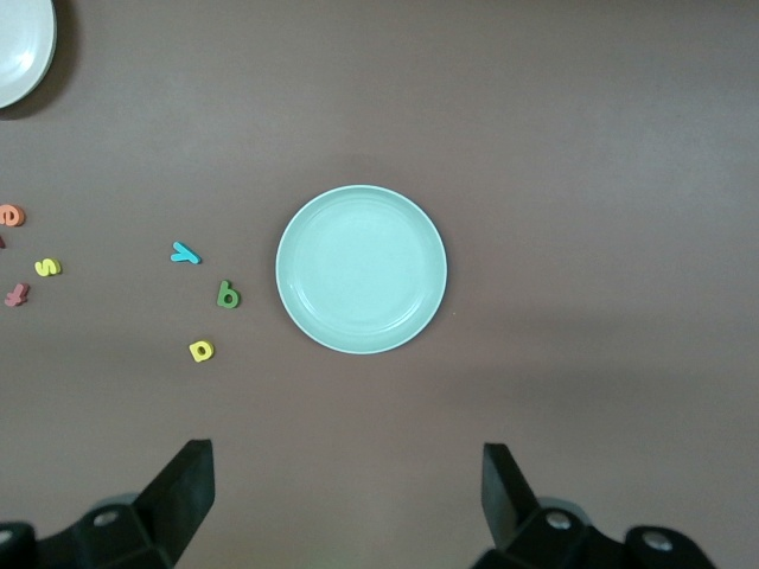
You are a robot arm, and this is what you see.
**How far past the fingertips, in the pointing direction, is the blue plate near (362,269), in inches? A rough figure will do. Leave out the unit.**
16

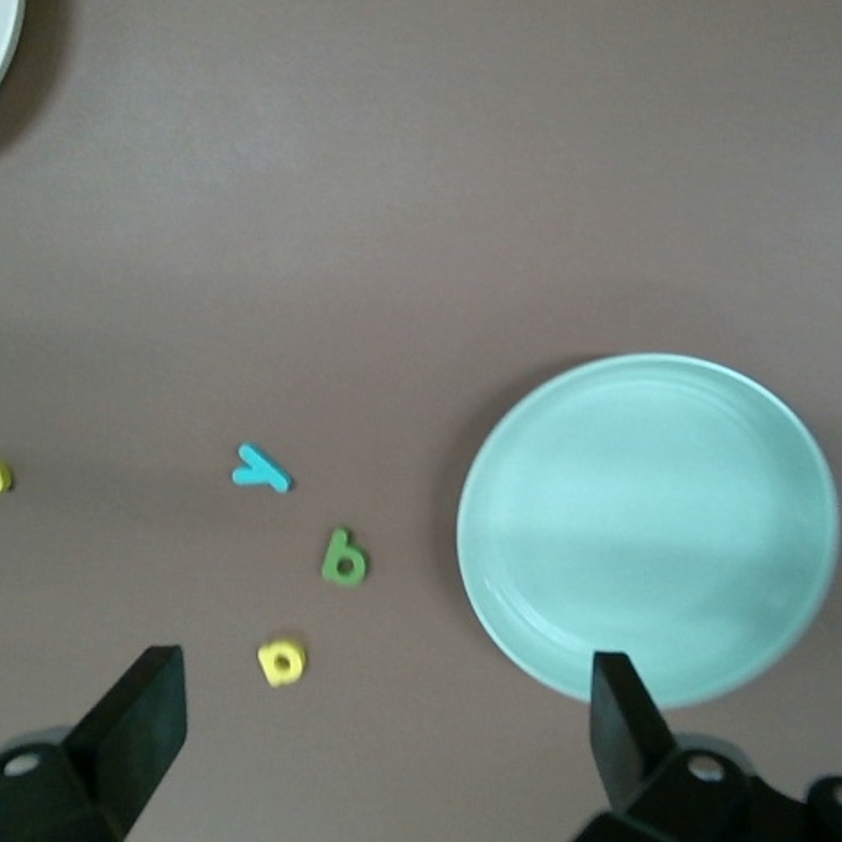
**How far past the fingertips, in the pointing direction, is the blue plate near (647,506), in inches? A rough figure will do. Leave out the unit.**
9

